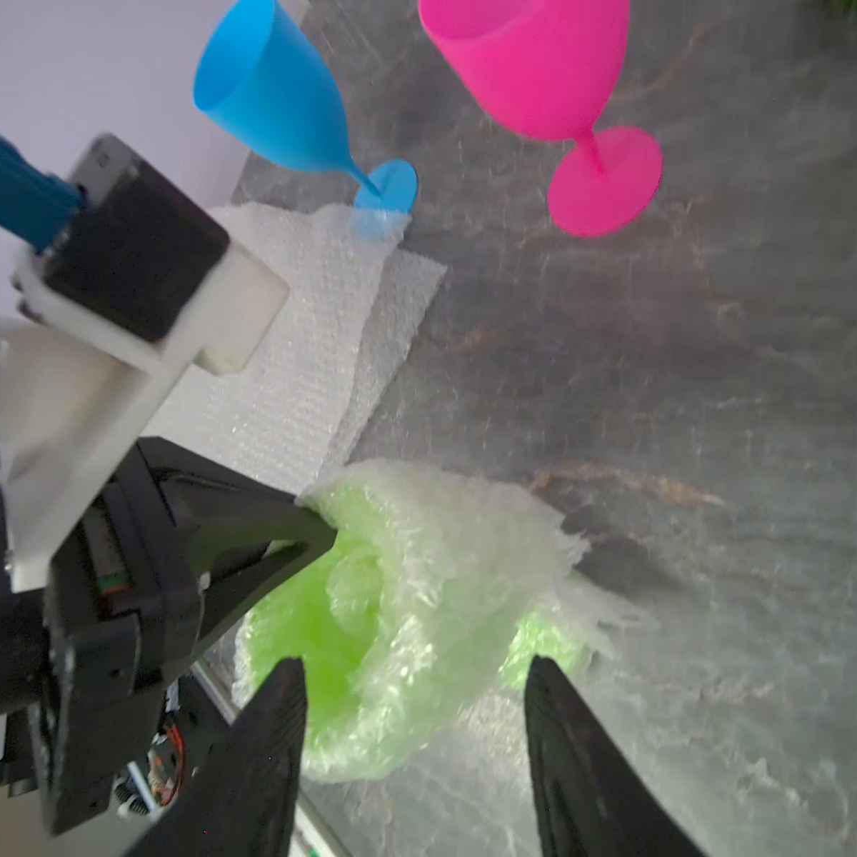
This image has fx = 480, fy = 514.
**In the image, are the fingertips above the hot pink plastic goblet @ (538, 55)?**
No.

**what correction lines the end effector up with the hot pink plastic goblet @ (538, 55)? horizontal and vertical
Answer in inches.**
2.0 inches to the right, then 4.9 inches up.

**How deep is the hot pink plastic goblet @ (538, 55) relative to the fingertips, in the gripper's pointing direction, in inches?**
7.1 inches.

